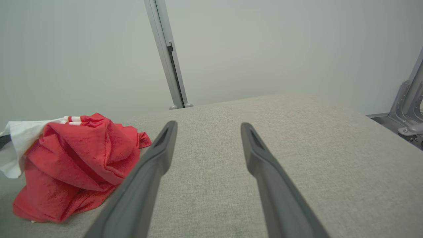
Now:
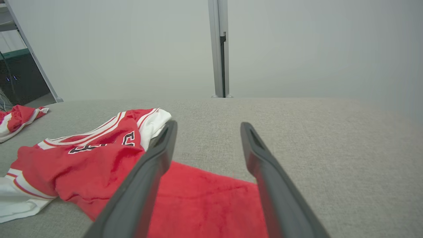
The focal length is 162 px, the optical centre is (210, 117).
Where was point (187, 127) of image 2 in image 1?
hidden
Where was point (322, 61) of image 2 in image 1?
[267, 60]
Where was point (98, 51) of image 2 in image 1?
[35, 76]
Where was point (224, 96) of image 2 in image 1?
[183, 104]
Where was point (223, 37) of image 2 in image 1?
[170, 47]
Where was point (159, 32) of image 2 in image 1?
[101, 49]
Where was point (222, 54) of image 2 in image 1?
[173, 64]
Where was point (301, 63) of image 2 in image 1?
[249, 64]
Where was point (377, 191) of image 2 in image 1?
[310, 187]
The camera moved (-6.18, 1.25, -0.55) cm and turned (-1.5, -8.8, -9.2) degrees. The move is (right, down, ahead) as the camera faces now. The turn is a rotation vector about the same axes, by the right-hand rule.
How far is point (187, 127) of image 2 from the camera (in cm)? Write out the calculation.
Same point in image 1: hidden, so can't triangulate
Estimated depth ≈ 30.8 cm
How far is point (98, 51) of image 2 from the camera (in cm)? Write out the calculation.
Same point in image 1: (35, 76)
Lens distortion: too large to triangulate
Estimated depth ≈ 73.4 cm
